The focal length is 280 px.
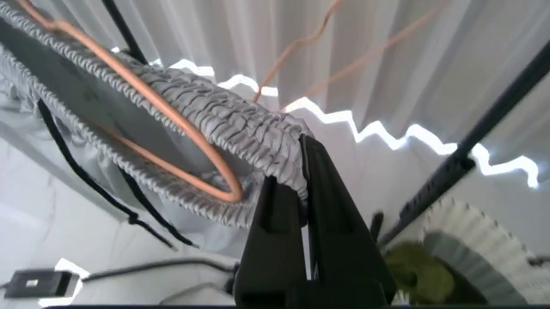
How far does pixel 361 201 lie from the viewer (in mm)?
1199

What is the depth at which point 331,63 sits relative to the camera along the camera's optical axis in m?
1.185

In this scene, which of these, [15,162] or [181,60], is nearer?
[15,162]

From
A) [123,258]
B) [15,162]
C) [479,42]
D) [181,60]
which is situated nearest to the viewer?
[479,42]

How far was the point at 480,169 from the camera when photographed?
3.924ft

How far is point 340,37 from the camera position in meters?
1.071

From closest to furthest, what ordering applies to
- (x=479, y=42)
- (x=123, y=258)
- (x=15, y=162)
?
(x=479, y=42) → (x=123, y=258) → (x=15, y=162)

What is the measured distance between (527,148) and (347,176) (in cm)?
69.6

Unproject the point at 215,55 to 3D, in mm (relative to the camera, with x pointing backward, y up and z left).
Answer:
(-1447, 521, 294)

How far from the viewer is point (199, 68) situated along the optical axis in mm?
1619

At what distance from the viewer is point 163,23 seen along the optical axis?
4.941ft

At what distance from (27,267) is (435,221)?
4.914 feet

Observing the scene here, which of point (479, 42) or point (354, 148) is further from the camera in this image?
point (354, 148)

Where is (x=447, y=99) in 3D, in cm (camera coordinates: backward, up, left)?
(-109.4, 22.0, -70.1)

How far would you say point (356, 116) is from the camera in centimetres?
135.8

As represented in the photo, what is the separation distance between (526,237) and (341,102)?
3.016 feet

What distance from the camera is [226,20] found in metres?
1.326

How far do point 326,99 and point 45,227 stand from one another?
4.552ft

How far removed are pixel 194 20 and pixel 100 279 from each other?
1.171 metres

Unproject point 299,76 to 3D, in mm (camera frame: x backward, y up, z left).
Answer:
(-1370, 386, -137)

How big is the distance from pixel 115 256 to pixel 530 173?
1.751m

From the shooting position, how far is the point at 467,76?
978mm

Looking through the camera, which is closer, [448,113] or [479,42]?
[479,42]
